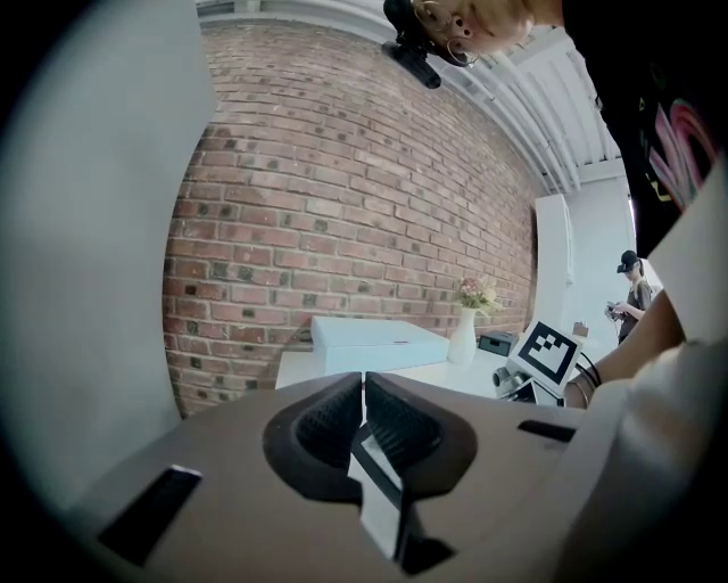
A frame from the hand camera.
spatial distance pixel 393,165 to the box seen at 377,341 ... 0.672 m
the box seen at 377,341 or pixel 408,314 in front ... the box seen at 377,341
deeper object, pixel 476,369 vs pixel 393,165 ... pixel 393,165
pixel 251,289 depth value ... 0.466 m
camera-to-pixel 334,202 distance ... 0.541 m
deeper object, pixel 342,280 vs pixel 471,224 ... pixel 471,224
